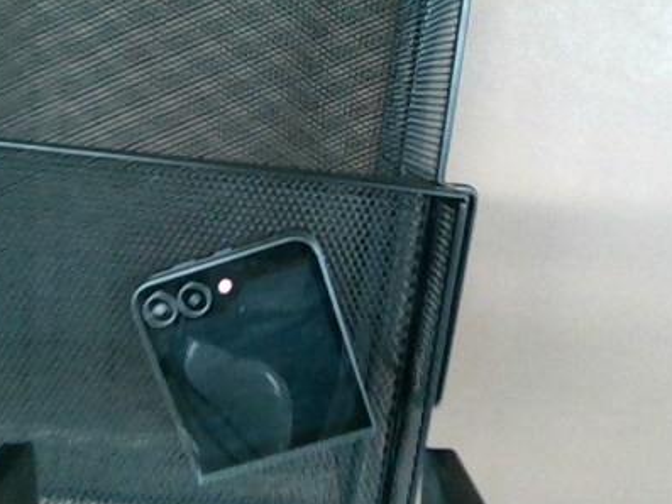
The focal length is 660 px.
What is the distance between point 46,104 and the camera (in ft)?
1.122

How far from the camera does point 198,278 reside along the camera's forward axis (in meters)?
0.234

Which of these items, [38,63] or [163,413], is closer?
[38,63]

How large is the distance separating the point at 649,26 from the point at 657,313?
171 mm

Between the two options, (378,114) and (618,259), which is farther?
(618,259)

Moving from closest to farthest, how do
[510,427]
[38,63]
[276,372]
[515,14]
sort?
[276,372]
[38,63]
[515,14]
[510,427]

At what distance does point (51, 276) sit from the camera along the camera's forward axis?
14.27 inches

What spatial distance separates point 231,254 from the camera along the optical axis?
0.234 m

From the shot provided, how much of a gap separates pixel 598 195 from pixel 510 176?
0.055 metres

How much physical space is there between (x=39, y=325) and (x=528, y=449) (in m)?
0.310

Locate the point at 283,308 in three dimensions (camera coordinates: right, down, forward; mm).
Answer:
(-19, 20, 238)

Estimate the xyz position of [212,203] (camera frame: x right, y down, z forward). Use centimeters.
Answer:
(-7.0, -2.7, 36.3)

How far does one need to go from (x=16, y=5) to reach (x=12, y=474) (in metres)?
0.282

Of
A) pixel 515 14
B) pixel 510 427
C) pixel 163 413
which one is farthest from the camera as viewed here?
pixel 510 427

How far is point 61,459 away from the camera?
378 mm

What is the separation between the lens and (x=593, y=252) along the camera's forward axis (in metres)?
0.403

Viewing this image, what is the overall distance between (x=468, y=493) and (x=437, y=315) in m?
0.118

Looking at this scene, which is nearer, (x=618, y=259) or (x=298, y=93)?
(x=298, y=93)

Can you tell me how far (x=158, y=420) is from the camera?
15.32 inches

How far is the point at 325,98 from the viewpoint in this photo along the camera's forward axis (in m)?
0.360

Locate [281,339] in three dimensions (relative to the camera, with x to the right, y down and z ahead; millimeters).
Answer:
(-20, 32, 240)

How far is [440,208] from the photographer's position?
0.247 meters

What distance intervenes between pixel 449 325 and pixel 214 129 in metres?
0.176
